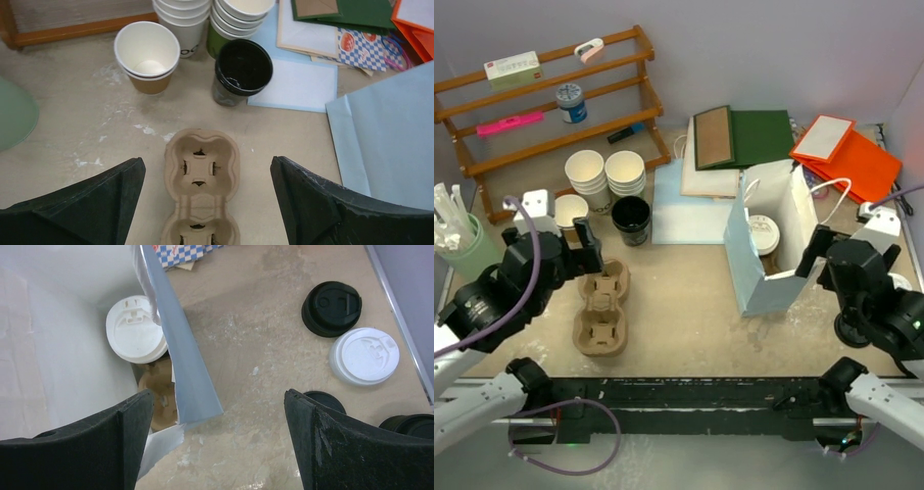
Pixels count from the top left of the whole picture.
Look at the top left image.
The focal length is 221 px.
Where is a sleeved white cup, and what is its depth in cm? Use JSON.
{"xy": [147, 53], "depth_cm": 36.4}
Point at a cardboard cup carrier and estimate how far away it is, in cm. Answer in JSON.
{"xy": [202, 173], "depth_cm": 34.0}
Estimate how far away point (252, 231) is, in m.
0.376
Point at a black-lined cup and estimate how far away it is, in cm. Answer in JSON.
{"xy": [242, 69], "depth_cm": 39.0}
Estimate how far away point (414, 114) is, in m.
0.304
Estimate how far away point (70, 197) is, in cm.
8.0
